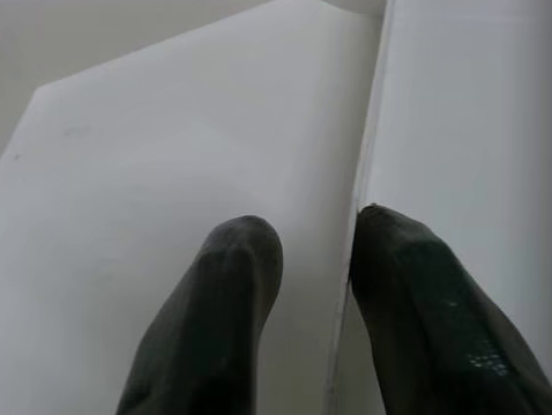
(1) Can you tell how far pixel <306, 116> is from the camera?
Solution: 17.4 cm
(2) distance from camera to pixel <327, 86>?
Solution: 18.0 cm
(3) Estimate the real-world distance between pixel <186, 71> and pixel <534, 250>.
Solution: 15.1 cm
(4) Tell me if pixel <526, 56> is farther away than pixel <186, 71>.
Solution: no
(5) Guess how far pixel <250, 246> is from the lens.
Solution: 7.8 cm
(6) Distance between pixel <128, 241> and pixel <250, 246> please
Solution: 9.3 cm
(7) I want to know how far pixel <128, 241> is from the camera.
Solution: 15.9 cm
